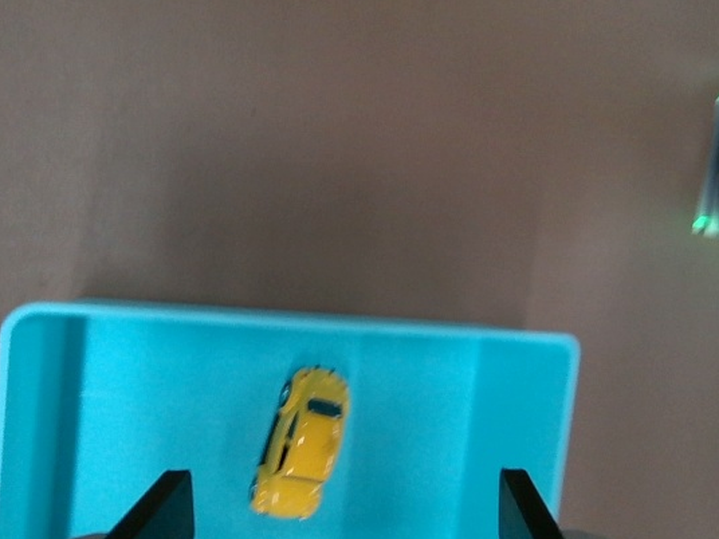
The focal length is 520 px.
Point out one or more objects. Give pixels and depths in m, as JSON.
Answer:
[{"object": "yellow beetle car", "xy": [301, 440], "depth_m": 0.337}, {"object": "turquoise bin", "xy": [148, 400], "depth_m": 0.337}]

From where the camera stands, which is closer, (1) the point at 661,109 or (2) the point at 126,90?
(2) the point at 126,90

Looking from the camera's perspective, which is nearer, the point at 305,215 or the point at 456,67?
the point at 305,215

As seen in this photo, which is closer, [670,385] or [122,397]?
[122,397]

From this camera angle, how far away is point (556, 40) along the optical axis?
1.433 ft

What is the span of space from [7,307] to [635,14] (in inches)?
21.53

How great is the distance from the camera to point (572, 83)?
1.463 ft

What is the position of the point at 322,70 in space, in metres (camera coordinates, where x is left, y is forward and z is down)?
(0.025, 0.367, -0.139)

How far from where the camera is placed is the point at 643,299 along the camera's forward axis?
1.618 feet

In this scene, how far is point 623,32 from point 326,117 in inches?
11.70

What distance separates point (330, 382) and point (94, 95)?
23.2 centimetres

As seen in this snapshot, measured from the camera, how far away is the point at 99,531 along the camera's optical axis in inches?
13.07

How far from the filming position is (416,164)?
1.303ft

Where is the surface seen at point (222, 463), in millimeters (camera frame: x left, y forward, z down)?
(95, 358, 134)

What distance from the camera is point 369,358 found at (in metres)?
0.39

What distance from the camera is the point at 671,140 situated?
49.3cm

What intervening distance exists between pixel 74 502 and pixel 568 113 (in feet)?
1.55

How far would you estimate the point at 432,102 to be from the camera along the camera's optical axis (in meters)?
0.40
